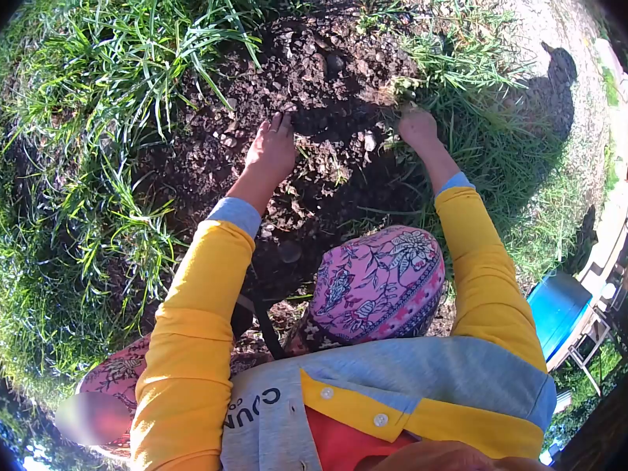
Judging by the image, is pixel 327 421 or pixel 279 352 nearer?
pixel 327 421

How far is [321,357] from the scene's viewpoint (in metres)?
0.22

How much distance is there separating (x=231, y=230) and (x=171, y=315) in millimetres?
118

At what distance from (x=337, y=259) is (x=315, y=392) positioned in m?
0.16

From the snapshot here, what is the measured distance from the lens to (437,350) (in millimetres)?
204

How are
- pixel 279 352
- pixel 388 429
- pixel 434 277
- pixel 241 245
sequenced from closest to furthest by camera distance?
pixel 388 429, pixel 434 277, pixel 241 245, pixel 279 352

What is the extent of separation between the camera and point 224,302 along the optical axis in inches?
9.95

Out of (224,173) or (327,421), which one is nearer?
(327,421)

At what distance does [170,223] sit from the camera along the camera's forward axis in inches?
17.52

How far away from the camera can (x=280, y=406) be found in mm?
160

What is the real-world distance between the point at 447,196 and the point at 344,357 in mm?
288

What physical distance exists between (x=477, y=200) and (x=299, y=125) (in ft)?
1.14

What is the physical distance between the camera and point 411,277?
0.745ft

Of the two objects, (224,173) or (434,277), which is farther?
(224,173)

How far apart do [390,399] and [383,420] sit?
0.02 m

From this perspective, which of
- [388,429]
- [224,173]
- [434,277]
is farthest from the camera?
[224,173]

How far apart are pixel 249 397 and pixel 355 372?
10.1 centimetres

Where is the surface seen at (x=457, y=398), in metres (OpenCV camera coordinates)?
(0.120, 0.136, 0.139)

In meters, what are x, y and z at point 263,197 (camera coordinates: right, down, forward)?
(-0.071, -0.053, 0.331)

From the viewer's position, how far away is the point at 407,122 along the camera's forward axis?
15.47 inches

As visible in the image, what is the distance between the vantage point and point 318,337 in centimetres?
30.6

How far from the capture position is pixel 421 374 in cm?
18.6

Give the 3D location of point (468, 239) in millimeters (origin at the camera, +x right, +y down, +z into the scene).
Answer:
(231, 6, 308)
